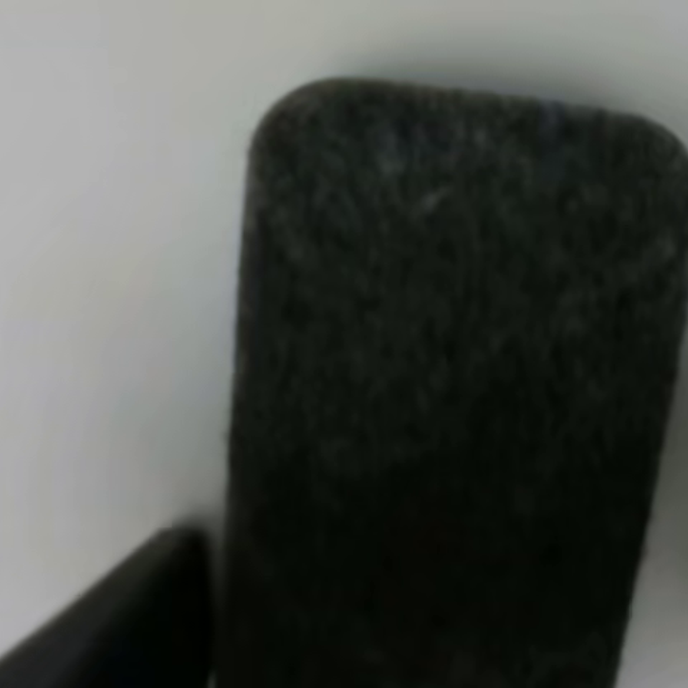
Question: What lateral and vertical jog brings the TCP onto the line toward the dark green flat block?
Answer: 0.1 inches left and 1.4 inches up

